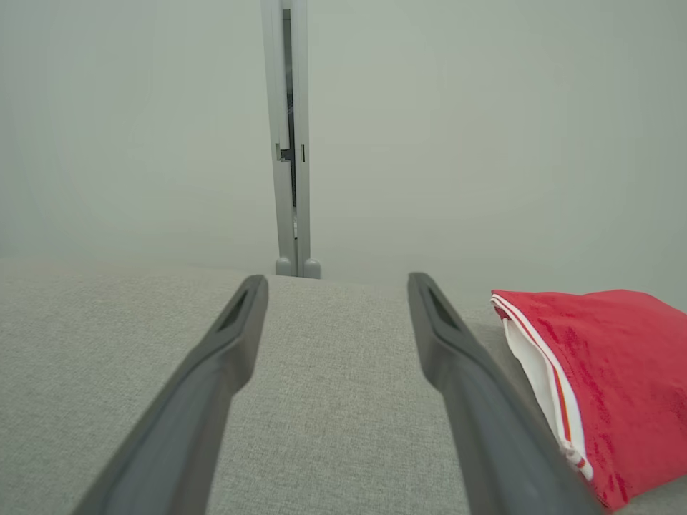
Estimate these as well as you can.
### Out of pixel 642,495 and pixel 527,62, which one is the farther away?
My answer is pixel 527,62.

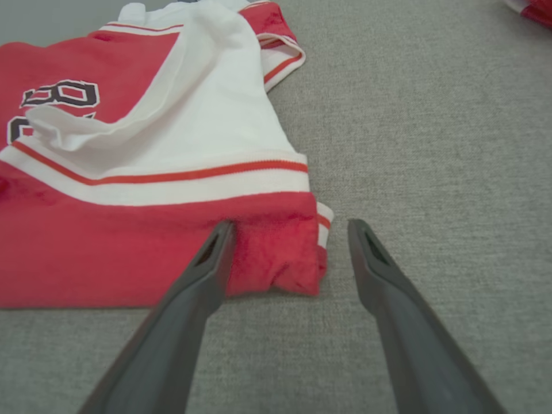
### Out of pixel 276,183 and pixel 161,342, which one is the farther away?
My answer is pixel 276,183.

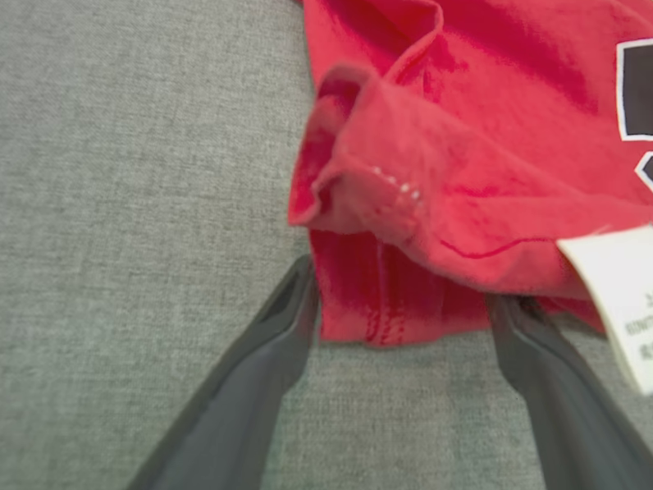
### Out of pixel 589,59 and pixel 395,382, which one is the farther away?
My answer is pixel 589,59.

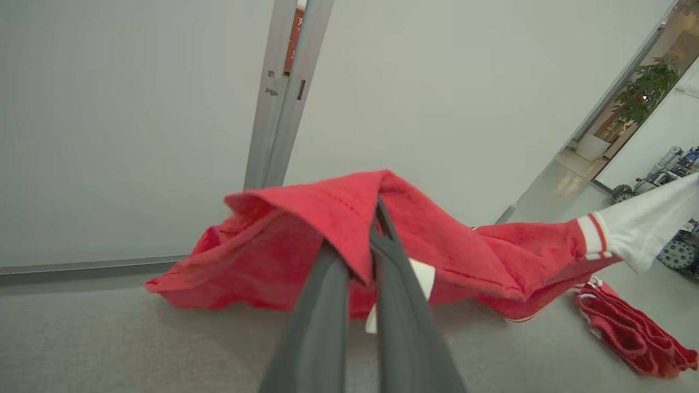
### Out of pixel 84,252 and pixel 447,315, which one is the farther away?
My answer is pixel 84,252.

